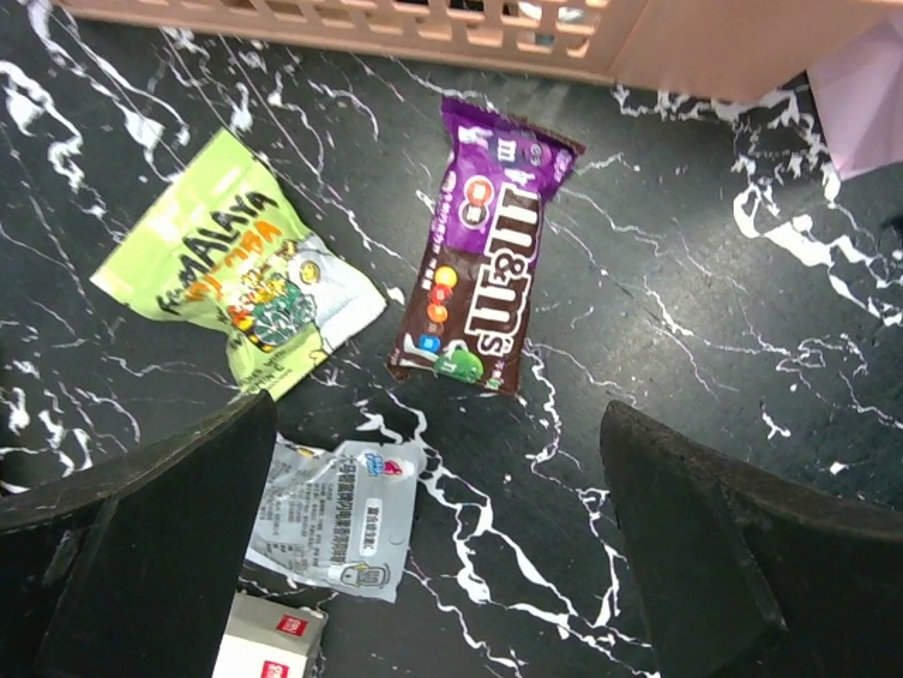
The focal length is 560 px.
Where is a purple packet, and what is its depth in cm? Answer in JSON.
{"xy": [462, 332], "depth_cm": 23.7}
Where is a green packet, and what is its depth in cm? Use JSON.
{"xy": [220, 254], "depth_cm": 24.4}
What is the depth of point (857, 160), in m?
0.237
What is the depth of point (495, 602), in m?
0.270
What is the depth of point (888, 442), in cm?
24.8
